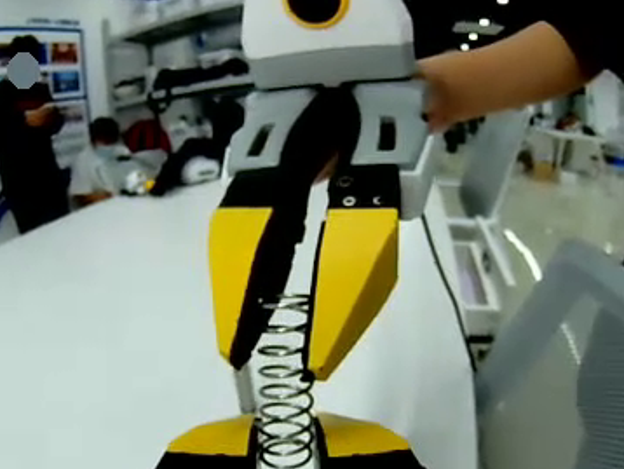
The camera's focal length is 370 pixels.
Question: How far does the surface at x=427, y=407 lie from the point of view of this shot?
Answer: 30.0 centimetres

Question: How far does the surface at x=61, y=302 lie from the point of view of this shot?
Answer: 49.9 centimetres

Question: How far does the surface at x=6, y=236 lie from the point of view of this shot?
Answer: 171.1 centimetres

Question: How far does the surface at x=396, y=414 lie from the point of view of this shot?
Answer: 29.6 centimetres

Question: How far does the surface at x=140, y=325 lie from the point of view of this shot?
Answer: 44.5 centimetres

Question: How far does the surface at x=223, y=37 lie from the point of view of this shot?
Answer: 283.6 centimetres

